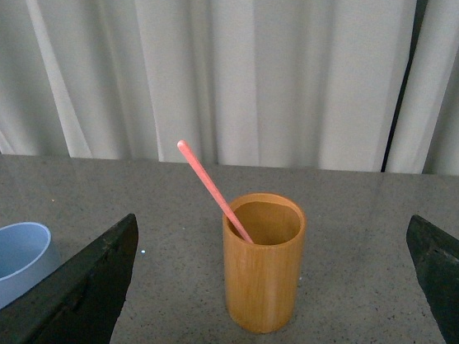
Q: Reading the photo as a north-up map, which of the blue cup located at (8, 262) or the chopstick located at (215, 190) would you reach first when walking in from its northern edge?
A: the chopstick
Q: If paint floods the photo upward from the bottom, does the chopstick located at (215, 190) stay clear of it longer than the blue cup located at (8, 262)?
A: yes
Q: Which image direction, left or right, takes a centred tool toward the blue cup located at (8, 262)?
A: left
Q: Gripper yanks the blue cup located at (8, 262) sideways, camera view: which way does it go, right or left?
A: right
